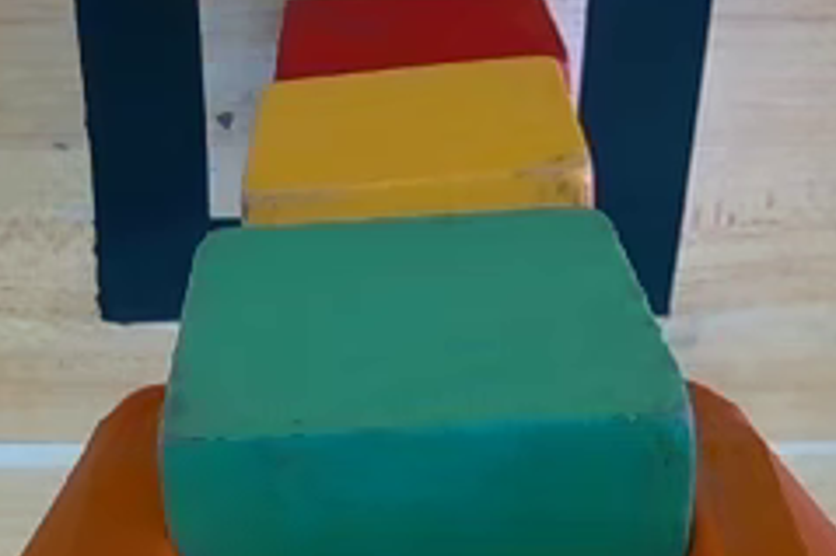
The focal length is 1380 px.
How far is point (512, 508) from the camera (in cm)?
10.9
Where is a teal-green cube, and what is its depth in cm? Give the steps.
Pixel: (428, 445)
Opposite edges: (168, 516), (695, 484)
Apparent span = sqrt((695 - 168)^2 + (516 - 484)^2) = 528 px
Physical span ≈ 4.2 cm
Depth = focal length * physical span / apparent span = 1380 * 4.2 / 528 = 11.0 cm
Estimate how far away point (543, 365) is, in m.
0.112
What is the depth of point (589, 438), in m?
0.107
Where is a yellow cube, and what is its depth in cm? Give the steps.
Pixel: (452, 134)
Opposite edges: (252, 152), (577, 129)
Apparent span = sqrt((577 - 252)^2 + (152 - 129)^2) = 326 px
Physical span ≈ 3.7 cm
Depth = focal length * physical span / apparent span = 1380 * 3.7 / 326 = 15.7 cm
